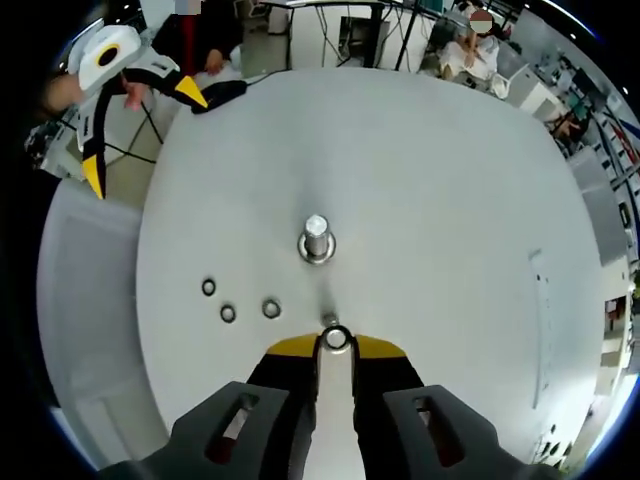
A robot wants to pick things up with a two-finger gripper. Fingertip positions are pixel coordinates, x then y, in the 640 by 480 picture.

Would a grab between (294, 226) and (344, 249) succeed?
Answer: Yes

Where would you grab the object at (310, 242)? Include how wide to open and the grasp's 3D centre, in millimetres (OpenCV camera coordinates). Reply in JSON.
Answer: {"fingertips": [[293, 238], [340, 241]], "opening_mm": 40, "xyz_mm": [-9, -4, 179]}

